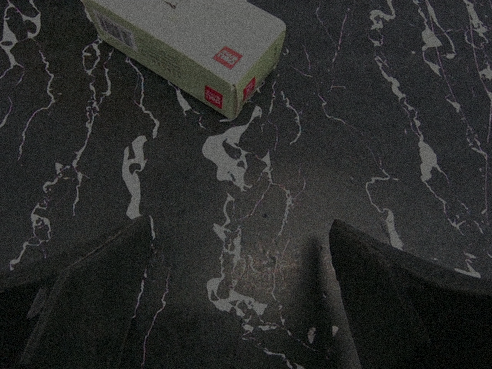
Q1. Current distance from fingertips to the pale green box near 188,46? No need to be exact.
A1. ~100 mm

